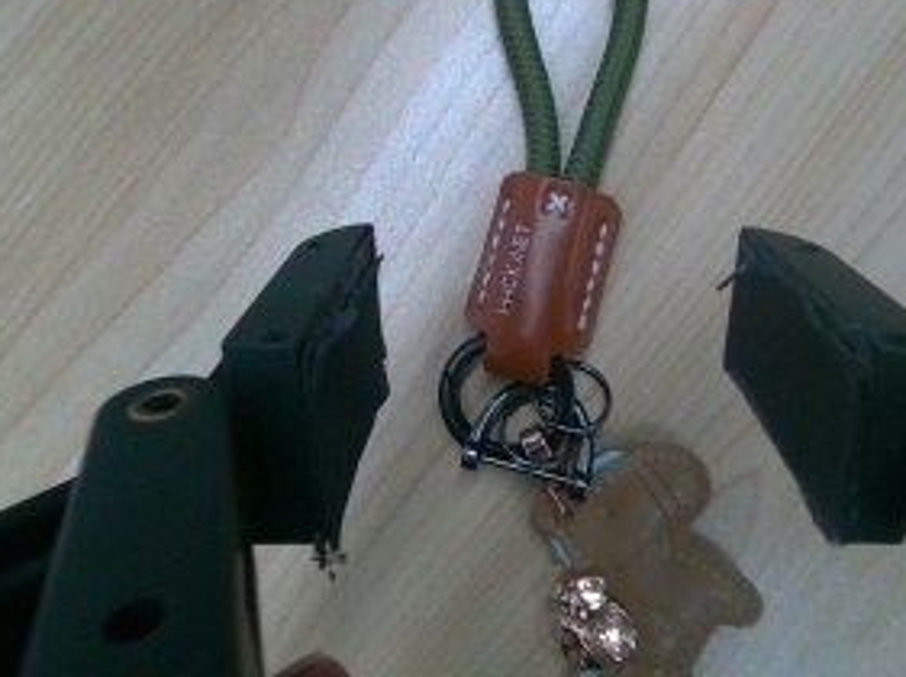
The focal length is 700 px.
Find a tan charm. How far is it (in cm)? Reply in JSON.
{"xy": [594, 620], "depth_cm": 14.1}
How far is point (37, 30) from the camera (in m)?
0.152
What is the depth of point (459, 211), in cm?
15.0
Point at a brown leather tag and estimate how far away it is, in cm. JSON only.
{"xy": [533, 298], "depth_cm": 13.7}
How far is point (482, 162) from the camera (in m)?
0.151
